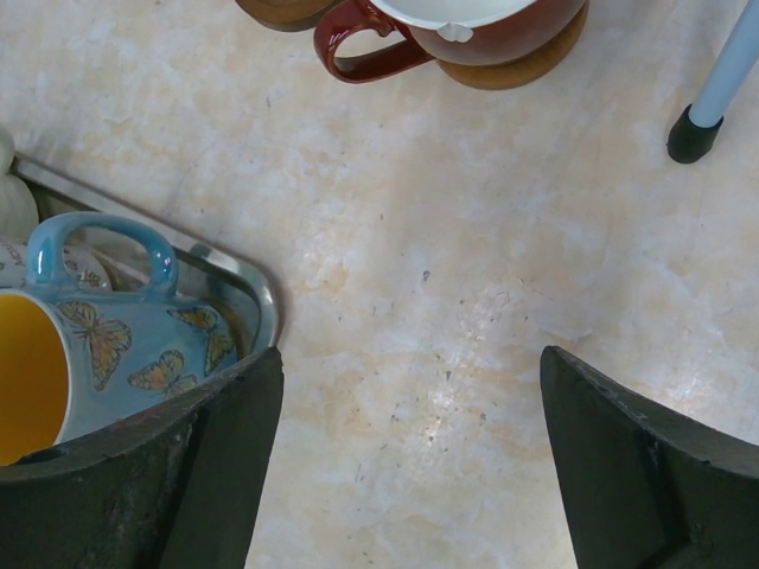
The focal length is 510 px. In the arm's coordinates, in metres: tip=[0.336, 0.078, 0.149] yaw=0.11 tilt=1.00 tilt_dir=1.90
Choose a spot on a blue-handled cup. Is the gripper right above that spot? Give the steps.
Blue-handled cup: pixel (70, 356)
Spot straight below the gripper: (494, 350)
Gap right in the image: about -0.163 m
Gap up in the image: about -0.003 m
Image right, in the arm's axes = (cos(yaw), sin(yaw)) = (cos(0.11), sin(0.11)) = (0.994, 0.110)
Image up, in the arm's axes = (-sin(yaw), cos(yaw)) = (-0.110, 0.994)
Move = gap right * image right + gap up * image up = -0.163 * (0.994, 0.110) + (-0.003) * (-0.110, 0.994) = (-0.162, -0.021) m
New position = tip + move = (0.336, 0.078) + (-0.162, -0.021) = (0.174, 0.057) m
Distance to move = sqrt((-0.162)^2 + (-0.021)^2) = 0.163 m
Lined up (within 0.02 m)? 0.163 >= 0.02, so no
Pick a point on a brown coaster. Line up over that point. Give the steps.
Brown coaster: pixel (506, 76)
Spot straight below the gripper: (494, 350)
Gap right in the image: about 0.012 m
Gap up in the image: about 0.143 m
Image right, in the arm's axes = (cos(yaw), sin(yaw)) = (cos(0.11), sin(0.11)) = (0.994, 0.110)
Image up, in the arm's axes = (-sin(yaw), cos(yaw)) = (-0.110, 0.994)
Move = gap right * image right + gap up * image up = 0.012 * (0.994, 0.110) + 0.143 * (-0.110, 0.994) = (-0.004, 0.143) m
New position = tip + move = (0.336, 0.078) + (-0.004, 0.143) = (0.332, 0.221) m
Distance to move = sqrt((-0.004)^2 + 0.143^2) = 0.143 m
Already lined up (within 0.02 m)? 0.143 >= 0.02, so no
